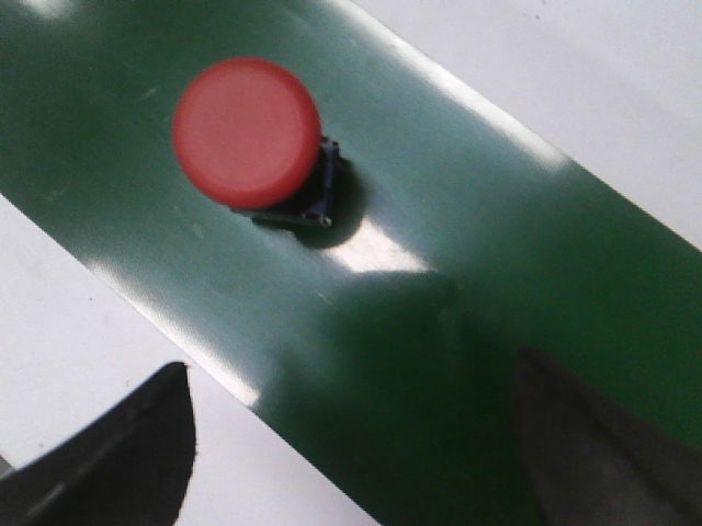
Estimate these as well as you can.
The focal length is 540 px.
The straight-line distance between the gripper tips and the red button is 62mm.
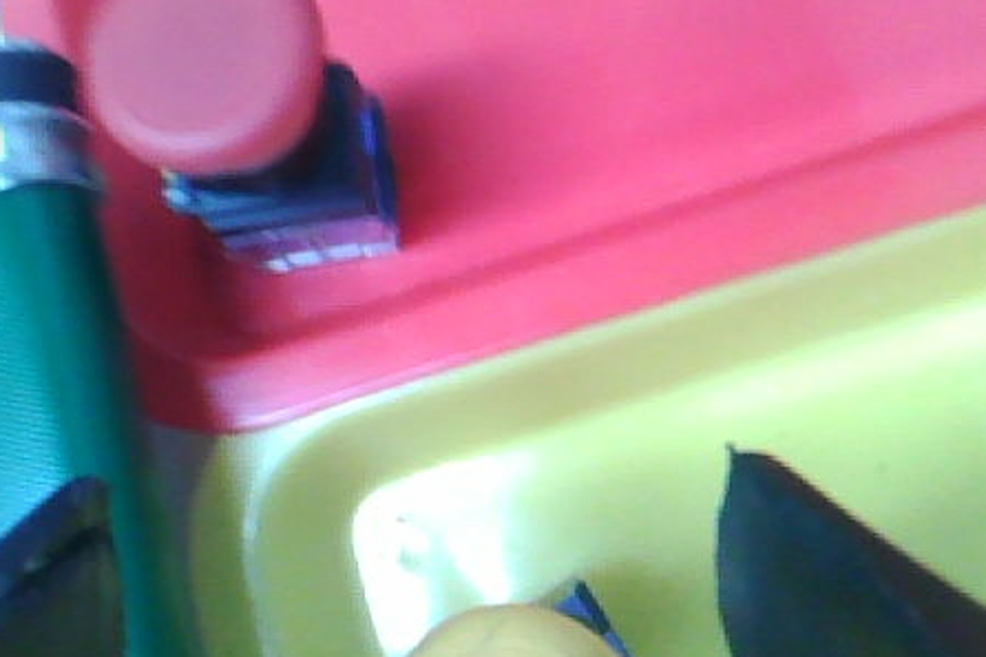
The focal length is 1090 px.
The straight-line distance between the gripper tips and the red tray located at (695,18) is 165mm.
